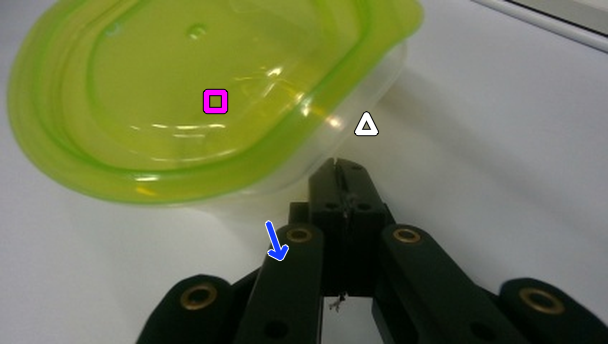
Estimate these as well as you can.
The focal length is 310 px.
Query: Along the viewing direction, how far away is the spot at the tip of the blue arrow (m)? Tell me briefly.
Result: Depth: 0.06 m.
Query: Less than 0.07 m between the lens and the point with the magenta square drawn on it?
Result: No.
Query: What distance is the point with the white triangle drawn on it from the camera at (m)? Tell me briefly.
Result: Around 0.13 m.
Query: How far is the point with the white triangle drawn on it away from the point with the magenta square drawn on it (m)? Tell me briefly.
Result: Looks like 0.07 m.
